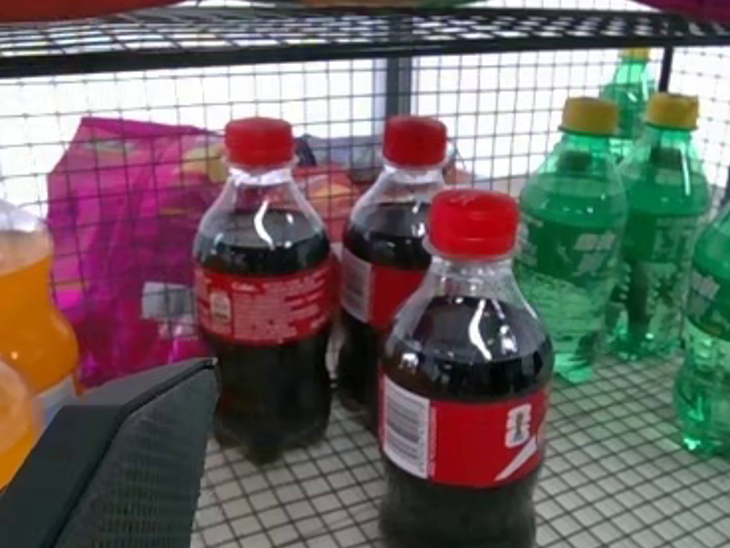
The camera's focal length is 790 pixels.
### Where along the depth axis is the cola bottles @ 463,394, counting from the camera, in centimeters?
about 25.3 centimetres

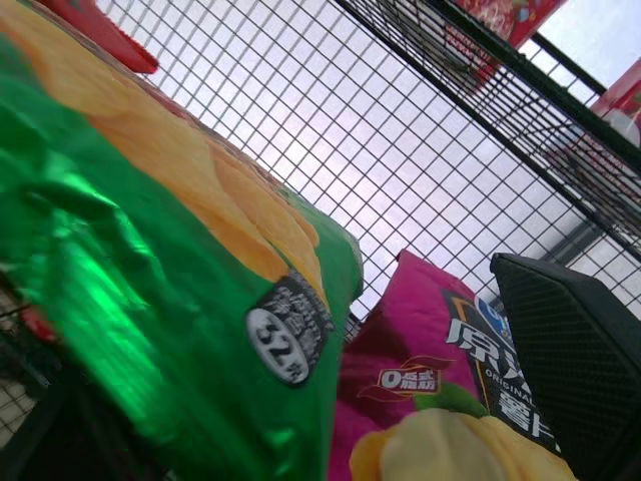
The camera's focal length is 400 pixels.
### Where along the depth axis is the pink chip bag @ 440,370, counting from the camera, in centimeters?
about 13.4 centimetres

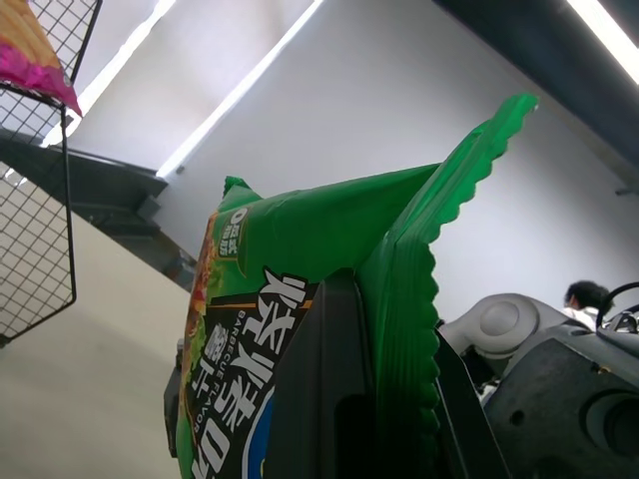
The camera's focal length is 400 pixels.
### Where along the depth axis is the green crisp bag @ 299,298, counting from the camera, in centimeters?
about 11.1 centimetres

